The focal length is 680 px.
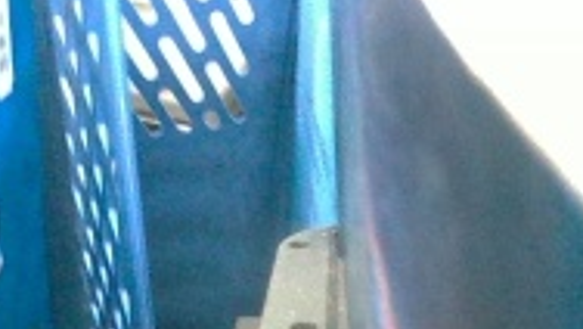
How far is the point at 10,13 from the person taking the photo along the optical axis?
0.516ft

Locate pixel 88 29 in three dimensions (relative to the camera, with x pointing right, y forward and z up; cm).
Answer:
(-3.7, 13.1, 2.5)

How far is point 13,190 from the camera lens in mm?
177

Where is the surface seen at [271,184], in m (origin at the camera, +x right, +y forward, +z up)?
(-0.008, 0.275, -0.009)

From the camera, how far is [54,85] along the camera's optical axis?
0.180m

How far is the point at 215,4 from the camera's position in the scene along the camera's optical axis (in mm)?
232

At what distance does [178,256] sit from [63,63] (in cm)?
13.1

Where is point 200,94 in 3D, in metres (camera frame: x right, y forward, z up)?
(-0.032, 0.246, 0.024)

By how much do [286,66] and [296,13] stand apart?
0.020m

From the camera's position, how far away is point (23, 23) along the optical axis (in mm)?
165

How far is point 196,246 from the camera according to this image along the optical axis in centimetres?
28.2

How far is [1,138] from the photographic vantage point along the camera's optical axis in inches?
6.48

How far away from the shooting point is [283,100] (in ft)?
0.845

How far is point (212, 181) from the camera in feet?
0.874
